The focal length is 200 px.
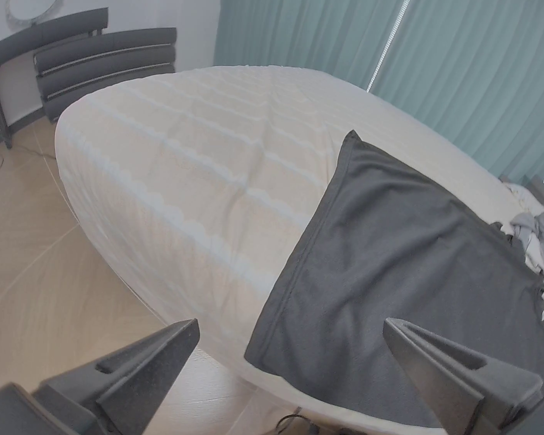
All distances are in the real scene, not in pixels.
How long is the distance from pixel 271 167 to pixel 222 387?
490mm

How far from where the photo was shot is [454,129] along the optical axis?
1086 mm

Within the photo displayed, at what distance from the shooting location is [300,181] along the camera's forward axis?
0.243 meters

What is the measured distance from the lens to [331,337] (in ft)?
0.440

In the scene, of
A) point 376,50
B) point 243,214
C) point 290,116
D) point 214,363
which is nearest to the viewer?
point 243,214

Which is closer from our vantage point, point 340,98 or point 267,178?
point 267,178

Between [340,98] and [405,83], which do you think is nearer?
[340,98]

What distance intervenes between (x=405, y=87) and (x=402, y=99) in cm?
9.2

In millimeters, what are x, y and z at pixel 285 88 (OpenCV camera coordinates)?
(35, -373, 524)

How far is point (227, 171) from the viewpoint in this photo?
8.87 inches

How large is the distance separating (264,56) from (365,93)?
112.6cm

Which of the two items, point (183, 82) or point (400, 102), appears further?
point (400, 102)

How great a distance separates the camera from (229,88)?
424 mm

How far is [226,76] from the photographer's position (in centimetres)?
49.7

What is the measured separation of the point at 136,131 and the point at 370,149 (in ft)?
1.308

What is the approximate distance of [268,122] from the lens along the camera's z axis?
330 millimetres

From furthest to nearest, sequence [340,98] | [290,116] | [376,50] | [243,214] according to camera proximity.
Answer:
[376,50], [340,98], [290,116], [243,214]

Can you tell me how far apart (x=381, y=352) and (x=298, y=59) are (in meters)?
1.968

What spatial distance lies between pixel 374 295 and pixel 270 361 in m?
0.103

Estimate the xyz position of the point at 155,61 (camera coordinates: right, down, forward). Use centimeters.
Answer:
(-106.8, -140.3, 140.4)

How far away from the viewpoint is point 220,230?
6.96 inches

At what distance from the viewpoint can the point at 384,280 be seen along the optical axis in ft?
0.533

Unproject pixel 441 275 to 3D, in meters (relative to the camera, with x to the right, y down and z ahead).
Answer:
(0.197, 0.067, 0.180)
